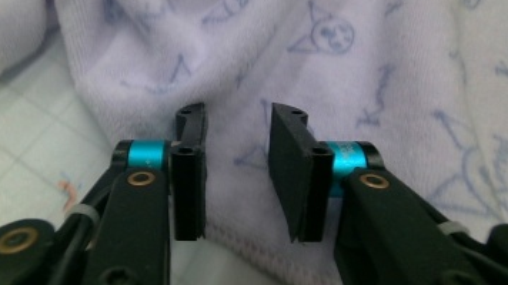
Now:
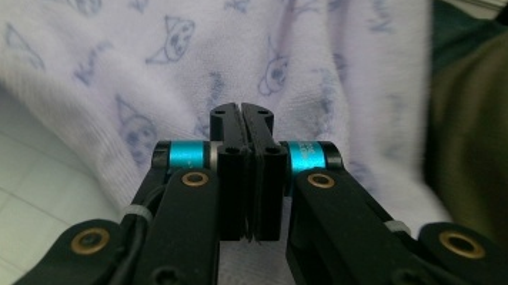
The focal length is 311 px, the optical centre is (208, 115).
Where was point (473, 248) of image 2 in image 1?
on the gripper
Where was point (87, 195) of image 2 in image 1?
[212, 250]
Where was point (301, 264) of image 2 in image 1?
on the gripper
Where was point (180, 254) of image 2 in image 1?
on the gripper
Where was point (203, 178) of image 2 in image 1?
on the gripper
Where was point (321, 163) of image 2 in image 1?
on the gripper
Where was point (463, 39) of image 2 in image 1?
out of view
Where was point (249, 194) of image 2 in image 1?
on the gripper
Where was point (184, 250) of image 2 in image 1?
on the gripper
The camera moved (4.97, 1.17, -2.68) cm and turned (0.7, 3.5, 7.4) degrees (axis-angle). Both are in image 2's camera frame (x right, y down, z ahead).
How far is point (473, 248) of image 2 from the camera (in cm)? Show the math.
Same point in image 1: it moves with the camera, so can't triangulate
Depth ≈ 5.6 cm
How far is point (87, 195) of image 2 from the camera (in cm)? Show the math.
Same point in image 1: (212, 250)
Lens distortion: small
Corrected for the turn = (212, 250) rotated by (-0.7, -3.5, -7.4) degrees = (211, 254)
Parallax in x = 211 - 87 = 124 px
Pixels from centre = 211 - 208 = 3 px
Depth = (focal length * move right - pixels from centre * move ahead) / parallax = (311 * 4.97 - 3 * (-2.68)) / 124 = (1545.67 - (-8.04)) / 124 = 1553.71 / 124 = 12.5 cm
